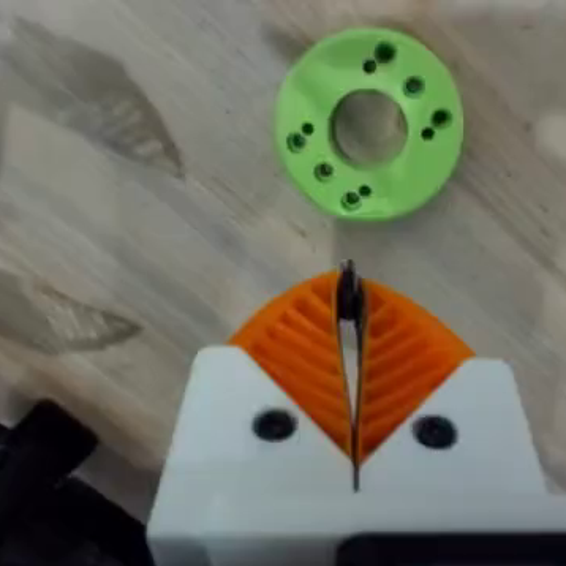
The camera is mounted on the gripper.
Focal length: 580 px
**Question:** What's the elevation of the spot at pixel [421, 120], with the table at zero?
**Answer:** around 0.017 m

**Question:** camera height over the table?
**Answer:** around 0.308 m

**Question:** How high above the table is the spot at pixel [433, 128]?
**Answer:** around 0.015 m

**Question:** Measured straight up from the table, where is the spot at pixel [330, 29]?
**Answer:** around 0.000 m

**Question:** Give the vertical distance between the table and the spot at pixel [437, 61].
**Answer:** around 0.016 m

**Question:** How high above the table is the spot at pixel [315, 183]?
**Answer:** around 0.019 m

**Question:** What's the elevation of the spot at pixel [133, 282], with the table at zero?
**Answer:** around 0.000 m

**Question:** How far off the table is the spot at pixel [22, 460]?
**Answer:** around 0.029 m

